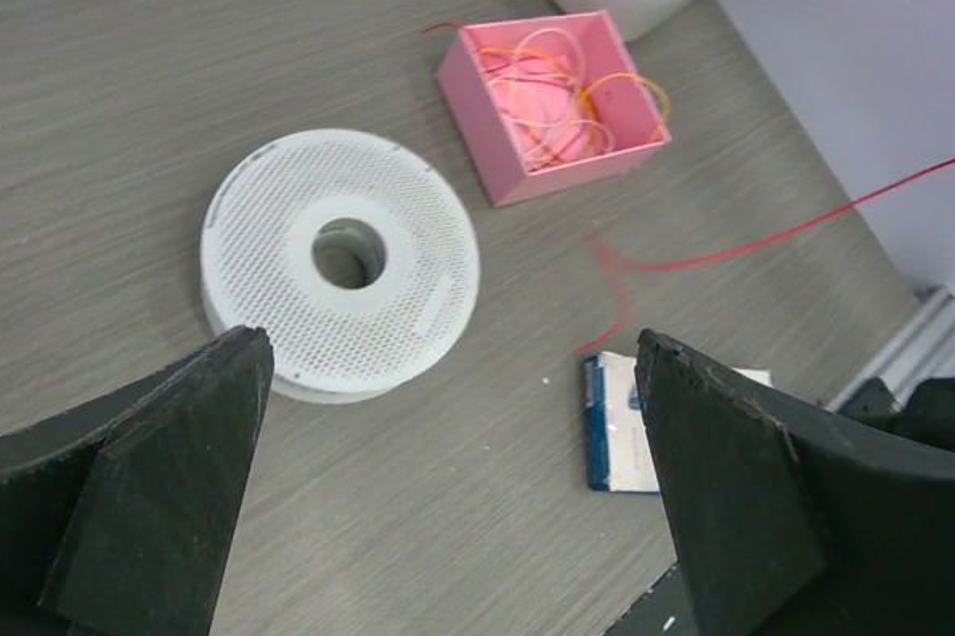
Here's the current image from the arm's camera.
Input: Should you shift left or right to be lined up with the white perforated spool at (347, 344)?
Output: left
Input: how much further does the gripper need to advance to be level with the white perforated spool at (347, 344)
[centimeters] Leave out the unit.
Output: 15.1
